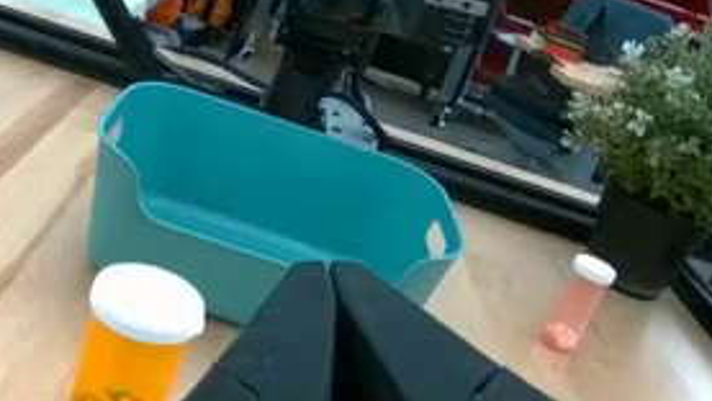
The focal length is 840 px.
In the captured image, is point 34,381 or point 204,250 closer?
point 34,381

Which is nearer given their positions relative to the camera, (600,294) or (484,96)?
(600,294)

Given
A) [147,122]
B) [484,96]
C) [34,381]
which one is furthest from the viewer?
[484,96]

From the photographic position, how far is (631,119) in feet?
2.12

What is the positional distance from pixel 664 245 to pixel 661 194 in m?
0.05

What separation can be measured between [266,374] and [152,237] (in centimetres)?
35.8

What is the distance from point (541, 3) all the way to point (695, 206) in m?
3.83

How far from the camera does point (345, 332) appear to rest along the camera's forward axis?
88 mm

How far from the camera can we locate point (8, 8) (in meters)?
0.76

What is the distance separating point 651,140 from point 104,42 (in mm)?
473

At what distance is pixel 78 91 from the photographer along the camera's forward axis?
26.85 inches

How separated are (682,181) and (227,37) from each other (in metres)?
3.14

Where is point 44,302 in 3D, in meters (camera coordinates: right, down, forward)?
(-0.155, 0.051, 0.399)

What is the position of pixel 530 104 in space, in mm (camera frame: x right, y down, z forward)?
(677, -388, 3413)

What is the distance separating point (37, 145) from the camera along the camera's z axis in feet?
1.83

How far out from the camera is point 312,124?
2.453 feet

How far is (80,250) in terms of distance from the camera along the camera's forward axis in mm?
457

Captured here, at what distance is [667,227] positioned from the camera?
0.68 m

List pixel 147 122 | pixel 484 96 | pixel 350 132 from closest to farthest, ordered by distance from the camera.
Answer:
pixel 147 122, pixel 350 132, pixel 484 96

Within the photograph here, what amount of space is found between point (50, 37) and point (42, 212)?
32.8 cm

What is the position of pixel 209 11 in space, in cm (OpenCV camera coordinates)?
(-64.6, -82.5, 354.7)

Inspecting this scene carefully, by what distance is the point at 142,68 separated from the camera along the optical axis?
0.72 m

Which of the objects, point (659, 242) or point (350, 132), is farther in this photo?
point (350, 132)
